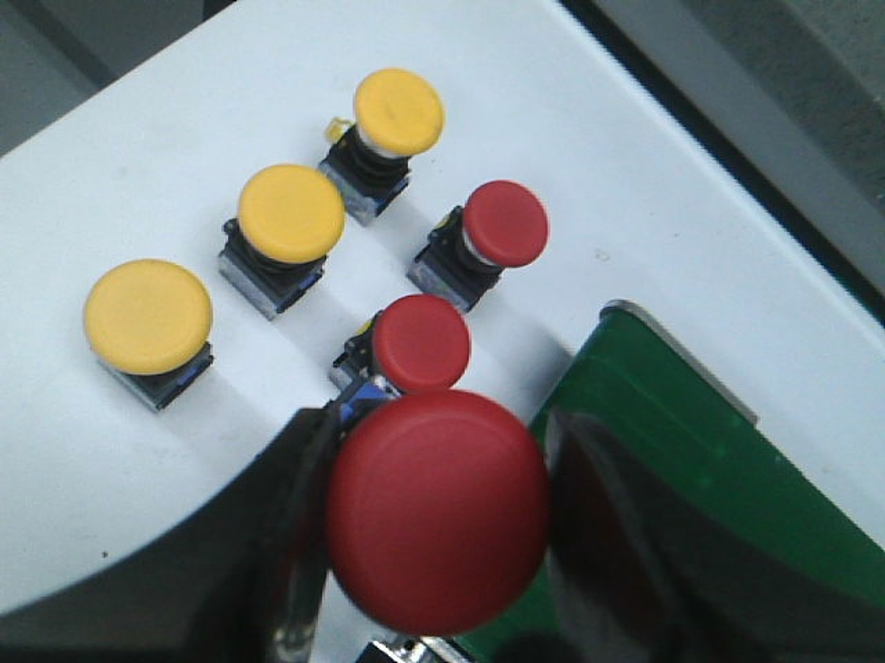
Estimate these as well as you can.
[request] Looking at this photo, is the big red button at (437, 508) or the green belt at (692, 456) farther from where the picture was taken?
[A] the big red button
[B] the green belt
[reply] B
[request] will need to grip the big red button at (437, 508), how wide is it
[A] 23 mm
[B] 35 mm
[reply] B
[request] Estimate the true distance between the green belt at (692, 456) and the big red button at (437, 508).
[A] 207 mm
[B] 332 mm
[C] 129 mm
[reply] A
